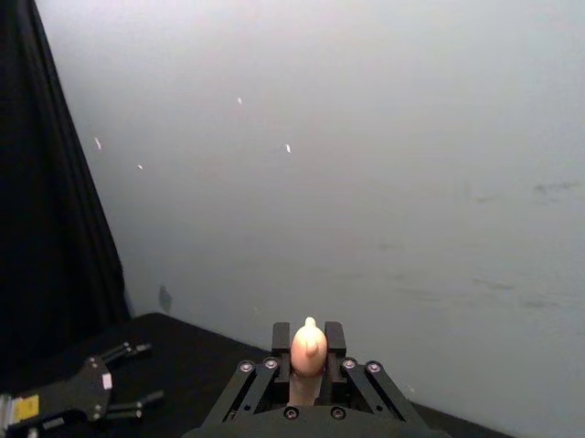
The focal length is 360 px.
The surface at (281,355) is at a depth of 14.2 cm.
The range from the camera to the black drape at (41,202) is 90.7 cm.
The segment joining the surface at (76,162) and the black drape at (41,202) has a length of 13.0 cm.
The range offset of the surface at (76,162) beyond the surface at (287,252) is 37.0 cm.
